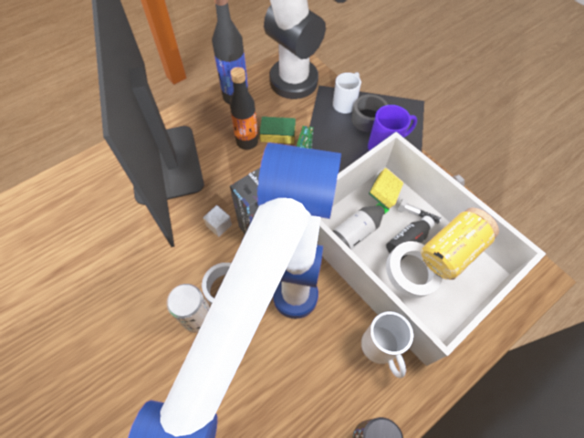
1. How far is the can seen at (188, 307) from where the picture was taken? Say it as you would aloud.
Twenty-nine inches
2. Estimate the distance from the camera to the spot at pixel (380, 411). Say it as you would aloud.
Thirty inches
3. Guess how far the bottle seen at (411, 234) is from the lens. Say it as you would aloud.
Thirty-five inches
4. Give me the depth of the spot at pixel (328, 56). Say it as you would aloud.
Ninety-one inches
